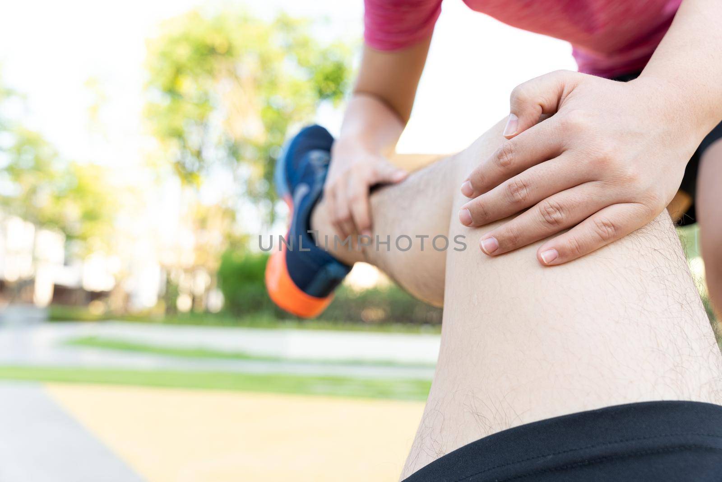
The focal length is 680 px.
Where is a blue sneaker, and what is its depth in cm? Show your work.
Position in the image: (300, 195)
Opposite edges: (302, 316), (306, 127)
Apparent size = sqrt((306 - 302)^2 + (316 - 127)^2) = 189 px
True size ≈ 26.0 cm
Distance from the camera = focal length * true size / apparent size = 680 * 26.0 / 189 = 93.5 cm
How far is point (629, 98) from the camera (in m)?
0.685
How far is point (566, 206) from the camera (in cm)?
67.7
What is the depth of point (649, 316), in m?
0.654
